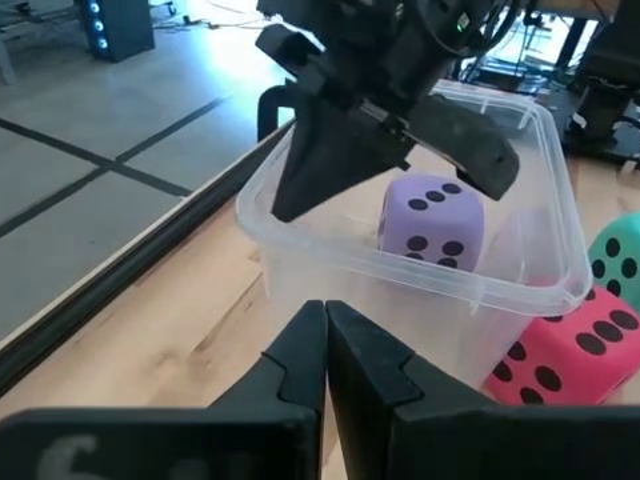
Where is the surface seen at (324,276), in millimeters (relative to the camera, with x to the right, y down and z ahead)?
(2, 21, 246)

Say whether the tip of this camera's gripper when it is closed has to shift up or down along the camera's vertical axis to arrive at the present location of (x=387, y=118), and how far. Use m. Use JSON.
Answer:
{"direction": "up", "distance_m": 0.084}

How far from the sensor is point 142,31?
3.44 m

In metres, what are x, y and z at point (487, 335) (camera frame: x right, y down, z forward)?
(0.092, 0.053, 0.246)

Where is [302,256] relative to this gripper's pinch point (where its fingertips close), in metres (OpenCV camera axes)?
(-0.012, -0.011, 0.120)

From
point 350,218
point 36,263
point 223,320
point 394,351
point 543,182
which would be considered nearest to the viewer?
point 394,351

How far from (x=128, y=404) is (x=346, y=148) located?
0.777 ft

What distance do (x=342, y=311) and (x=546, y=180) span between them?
257mm

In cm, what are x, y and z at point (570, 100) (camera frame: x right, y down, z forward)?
(39.4, -22.0, 70.9)

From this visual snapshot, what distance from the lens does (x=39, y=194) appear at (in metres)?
1.91

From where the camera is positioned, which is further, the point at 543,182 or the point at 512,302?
the point at 543,182

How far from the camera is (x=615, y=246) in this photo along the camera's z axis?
1.282 ft

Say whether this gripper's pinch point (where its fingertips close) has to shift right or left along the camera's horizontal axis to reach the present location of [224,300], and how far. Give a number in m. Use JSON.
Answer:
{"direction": "left", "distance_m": 0.088}

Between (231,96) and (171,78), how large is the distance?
563 millimetres

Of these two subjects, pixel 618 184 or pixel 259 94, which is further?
pixel 259 94

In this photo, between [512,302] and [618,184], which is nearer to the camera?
[512,302]

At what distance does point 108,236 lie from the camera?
1719mm

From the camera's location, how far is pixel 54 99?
2.72m

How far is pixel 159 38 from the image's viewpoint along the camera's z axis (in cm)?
379.5

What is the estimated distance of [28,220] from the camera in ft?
5.77

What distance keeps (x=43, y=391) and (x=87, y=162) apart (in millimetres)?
2170

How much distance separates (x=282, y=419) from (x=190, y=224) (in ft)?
1.43

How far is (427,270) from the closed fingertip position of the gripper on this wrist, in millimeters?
118

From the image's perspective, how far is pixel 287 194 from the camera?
0.844ft

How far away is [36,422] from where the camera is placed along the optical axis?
0.03m

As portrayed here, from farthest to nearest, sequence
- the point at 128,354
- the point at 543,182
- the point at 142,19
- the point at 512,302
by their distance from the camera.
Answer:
the point at 142,19 → the point at 128,354 → the point at 543,182 → the point at 512,302
